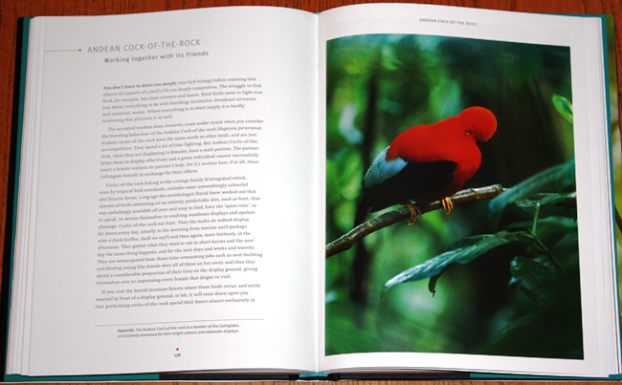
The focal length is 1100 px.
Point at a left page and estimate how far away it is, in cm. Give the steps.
Location: (168, 194)
Edge pixels: (137, 372), (197, 10)
Apparent size = sqrt((197 - 137)^2 + (372 - 10)^2) = 367 px
Actual size: about 26.5 cm
Distance from the camera = focal length * actual size / apparent size = 1100 * 26.5 / 367 = 79.4 cm
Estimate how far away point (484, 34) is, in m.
0.83
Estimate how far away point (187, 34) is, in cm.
82.4
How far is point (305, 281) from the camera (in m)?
0.78
